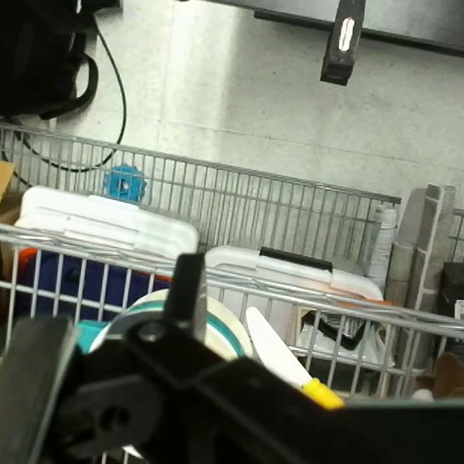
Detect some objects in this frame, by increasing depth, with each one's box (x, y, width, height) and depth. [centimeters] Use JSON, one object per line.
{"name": "white plastic container", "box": [206, 246, 176, 107], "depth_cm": 90.7}
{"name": "white plastic container", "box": [16, 187, 183, 72], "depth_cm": 94.1}
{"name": "blue plastic object", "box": [103, 165, 44, 38], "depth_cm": 120.7}

